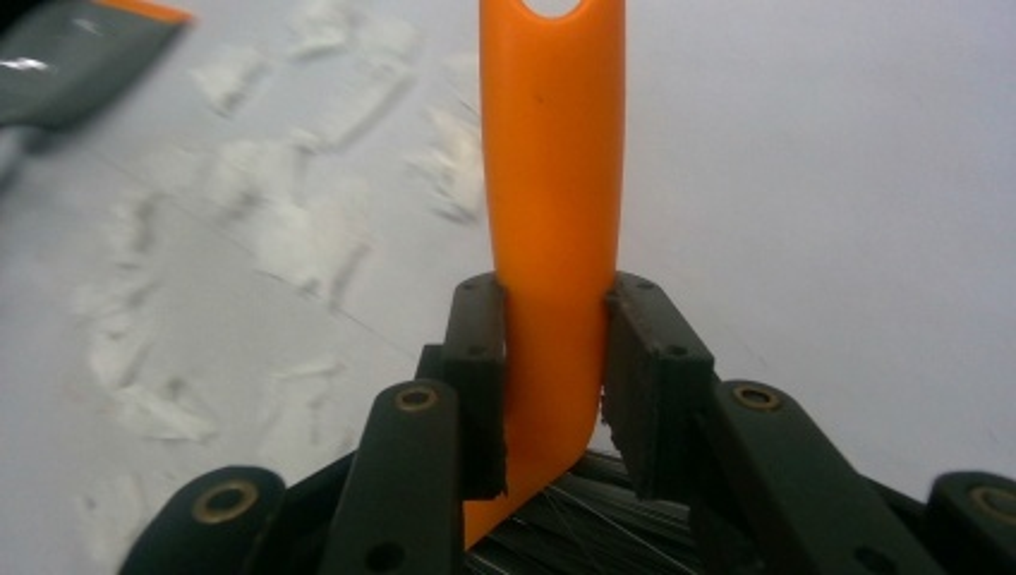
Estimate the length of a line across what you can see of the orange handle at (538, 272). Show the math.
Physical span ≈ 2.1 cm
Edges: (496, 271), (611, 275)
Span in pixels = √((611 − 496)² + (275 − 271)²) = 115 px
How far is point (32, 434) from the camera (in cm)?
27.5
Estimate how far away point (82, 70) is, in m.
0.436
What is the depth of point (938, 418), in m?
0.139
